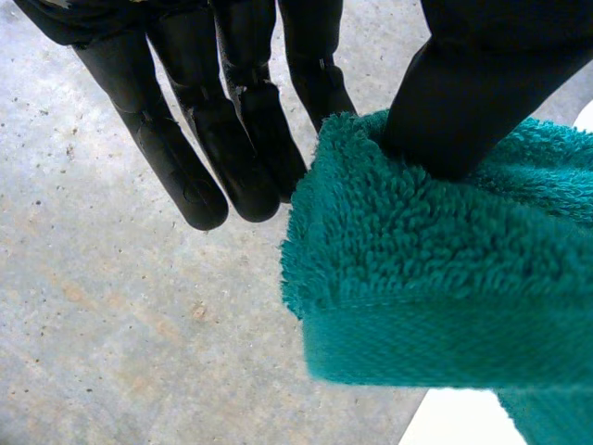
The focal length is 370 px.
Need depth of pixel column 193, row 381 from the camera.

589 millimetres.

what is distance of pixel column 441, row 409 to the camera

579 millimetres.

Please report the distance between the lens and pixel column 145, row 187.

645 millimetres.

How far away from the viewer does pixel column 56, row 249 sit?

603 millimetres.

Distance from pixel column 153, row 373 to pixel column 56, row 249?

261 millimetres.

